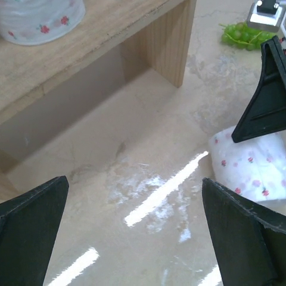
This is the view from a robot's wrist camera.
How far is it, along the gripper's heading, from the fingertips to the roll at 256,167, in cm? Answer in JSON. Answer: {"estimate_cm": 10.5}
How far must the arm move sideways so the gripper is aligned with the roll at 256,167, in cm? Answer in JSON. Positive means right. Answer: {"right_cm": 15.9}
